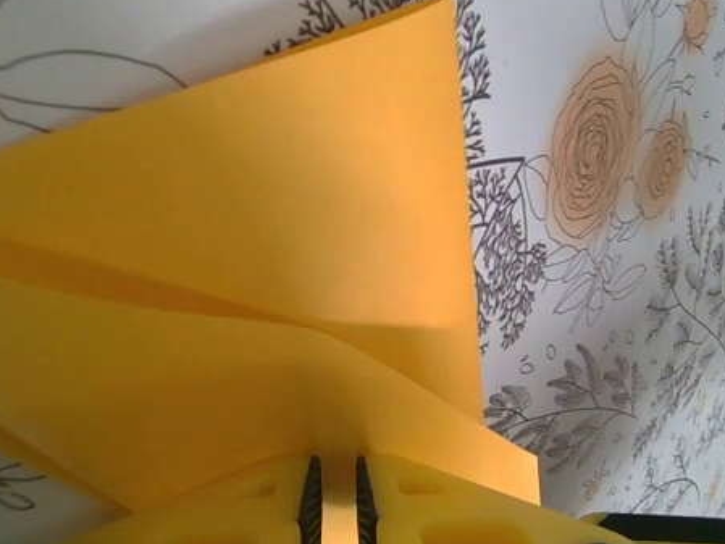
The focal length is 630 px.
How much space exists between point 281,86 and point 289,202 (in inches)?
0.56

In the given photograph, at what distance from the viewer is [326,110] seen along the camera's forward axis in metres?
0.08

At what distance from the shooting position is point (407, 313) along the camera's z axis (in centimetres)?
9.9

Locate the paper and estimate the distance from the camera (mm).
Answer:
[209,267], 73 mm

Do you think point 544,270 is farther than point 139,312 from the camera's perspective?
Yes

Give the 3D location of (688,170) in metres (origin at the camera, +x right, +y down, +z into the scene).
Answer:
(0.093, -0.029, 0.183)

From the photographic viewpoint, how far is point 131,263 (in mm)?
67

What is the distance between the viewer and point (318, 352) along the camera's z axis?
8.6 centimetres

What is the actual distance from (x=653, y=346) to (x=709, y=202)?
0.161 ft

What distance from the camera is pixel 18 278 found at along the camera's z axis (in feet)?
0.19

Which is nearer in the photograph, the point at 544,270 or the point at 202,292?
the point at 202,292

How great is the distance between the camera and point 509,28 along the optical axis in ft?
0.35

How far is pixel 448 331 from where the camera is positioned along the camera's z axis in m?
0.11

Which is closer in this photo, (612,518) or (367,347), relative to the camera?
(367,347)

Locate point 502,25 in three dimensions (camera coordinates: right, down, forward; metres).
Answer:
(0.023, -0.041, 0.104)

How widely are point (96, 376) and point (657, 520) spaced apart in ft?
0.42

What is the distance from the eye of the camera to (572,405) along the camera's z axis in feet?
0.55

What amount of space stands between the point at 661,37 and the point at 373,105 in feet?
0.33
